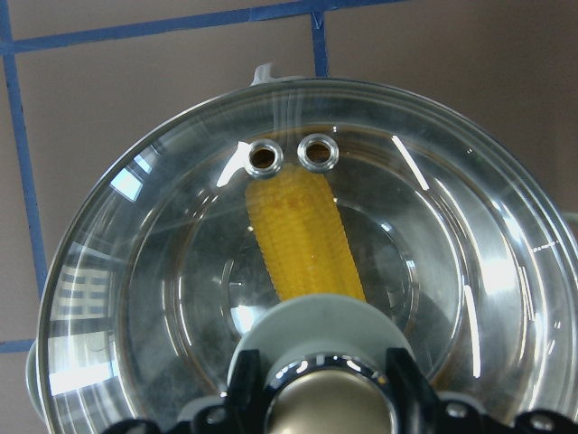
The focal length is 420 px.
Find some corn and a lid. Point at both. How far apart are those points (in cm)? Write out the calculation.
Corn: pixel (293, 214), depth ≈ 22.7 cm
Lid: pixel (462, 250), depth ≈ 24.1 cm
Gap in the image plane ≈ 10.0 cm
Depth gap = 24.1 - 22.7 = 1.4 cm
Distance = √(gap in the image plane² + depth gap²) = √(10.0² + 1.4²) = 10.1 cm
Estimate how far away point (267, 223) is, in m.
0.23
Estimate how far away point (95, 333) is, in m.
0.20
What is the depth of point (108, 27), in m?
0.32
